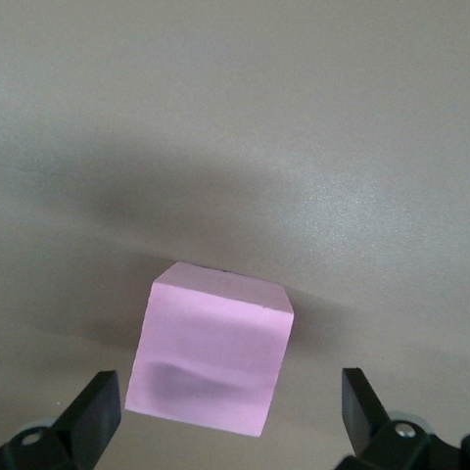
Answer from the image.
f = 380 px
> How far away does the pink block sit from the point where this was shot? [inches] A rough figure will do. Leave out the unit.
6
